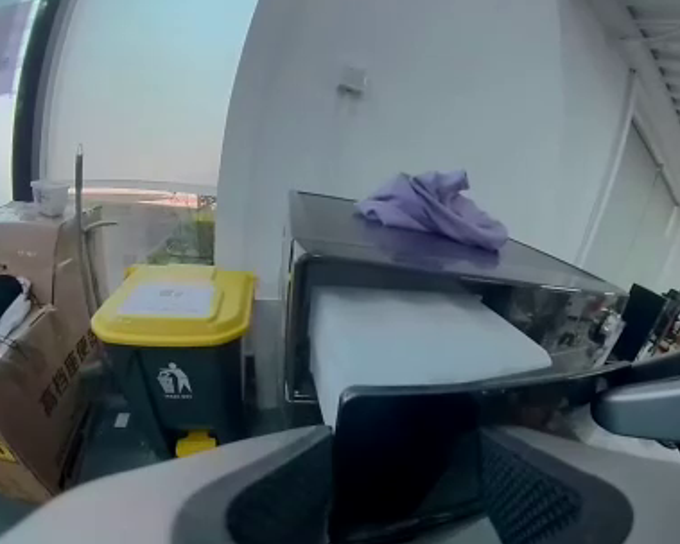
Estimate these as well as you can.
Next: the spot at pixel (280,114) or the spot at pixel (442,149), which is closer to the camera?

The spot at pixel (280,114).

Which is farther out, the spot at pixel (180,277) or the spot at pixel (314,329)?

The spot at pixel (180,277).

Let me know the depth of the spot at pixel (243,128).

80.7 centimeters.

I want to know how far the spot at pixel (571,316) is from the camera.

26.3 centimeters.

From the camera, how far is the spot at pixel (295,304)?

21.1 centimeters.

How far would I have to move to get from the spot at pixel (571,316) to the spot at pixel (442,149) in a straight line?

93.3 centimeters.

Length of the straight line joining the spot at pixel (280,114) and the spot at pixel (295,304)?

83.5 centimeters.

